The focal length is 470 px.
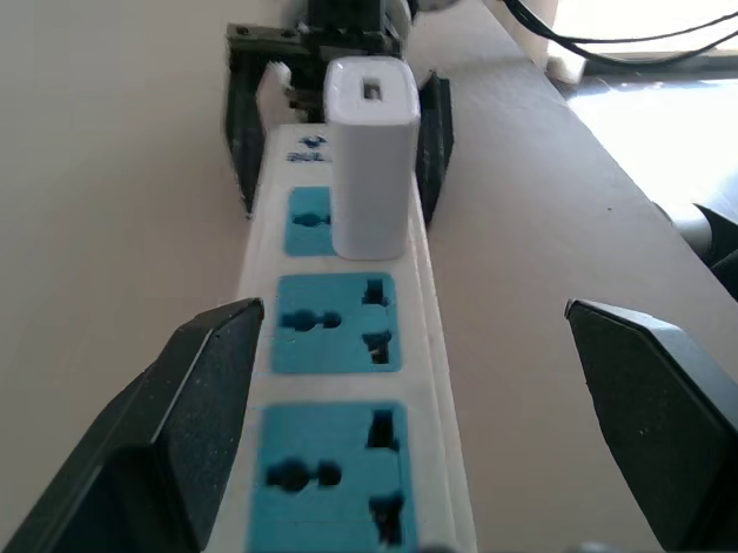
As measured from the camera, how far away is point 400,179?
0.122 meters

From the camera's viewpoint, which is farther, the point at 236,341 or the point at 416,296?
the point at 416,296

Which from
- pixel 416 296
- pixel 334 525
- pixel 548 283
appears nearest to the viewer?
pixel 334 525

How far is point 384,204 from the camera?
4.97 inches

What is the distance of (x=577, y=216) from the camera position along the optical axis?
0.682ft

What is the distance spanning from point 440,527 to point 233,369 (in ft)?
0.165

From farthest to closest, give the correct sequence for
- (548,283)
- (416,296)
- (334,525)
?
(548,283) > (416,296) > (334,525)

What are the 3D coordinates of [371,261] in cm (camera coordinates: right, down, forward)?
(0.1, -0.4, 13.6)

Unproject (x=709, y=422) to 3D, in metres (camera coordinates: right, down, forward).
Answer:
(0.046, 0.020, 0.061)

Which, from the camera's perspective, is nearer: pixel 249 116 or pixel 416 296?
pixel 416 296

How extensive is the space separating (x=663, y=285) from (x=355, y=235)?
5.17 inches

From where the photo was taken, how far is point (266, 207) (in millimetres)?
152

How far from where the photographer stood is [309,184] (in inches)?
6.29

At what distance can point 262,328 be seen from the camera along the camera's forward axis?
120mm

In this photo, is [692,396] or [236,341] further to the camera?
[236,341]

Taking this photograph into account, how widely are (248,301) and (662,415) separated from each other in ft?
0.261

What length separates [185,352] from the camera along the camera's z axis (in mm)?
72

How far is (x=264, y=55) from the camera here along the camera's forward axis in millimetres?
203

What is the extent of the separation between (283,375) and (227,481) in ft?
0.099

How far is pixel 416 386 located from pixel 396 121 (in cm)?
6.4

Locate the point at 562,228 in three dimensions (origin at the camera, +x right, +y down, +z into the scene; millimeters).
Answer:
(84, -21, 202)

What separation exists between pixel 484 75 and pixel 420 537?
0.282 meters

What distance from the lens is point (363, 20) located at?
20.2 centimetres
